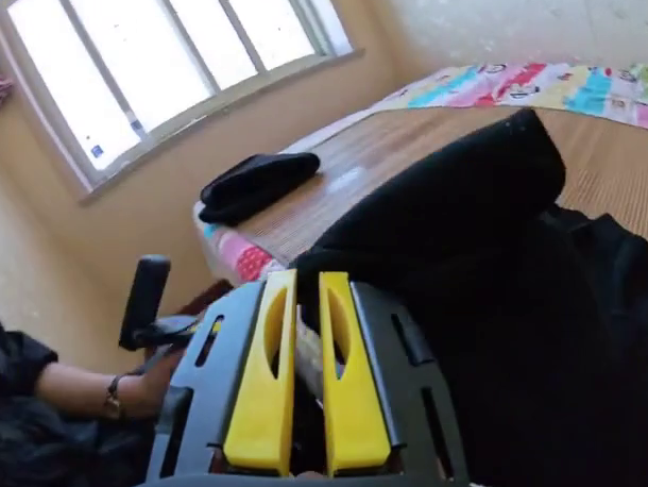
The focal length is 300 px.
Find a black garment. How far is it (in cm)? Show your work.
Pixel: (254, 184)
Endpoints: (200, 218), (303, 153)
Apparent span = √((303 − 200)² + (218 − 153)²) = 122 px
Physical span ≈ 35.2 cm
Distance = focal length × physical span / apparent span = 300 × 35.2 / 122 = 86.6 cm
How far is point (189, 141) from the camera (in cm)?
148.3
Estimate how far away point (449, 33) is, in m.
1.26
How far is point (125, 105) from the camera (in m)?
1.29
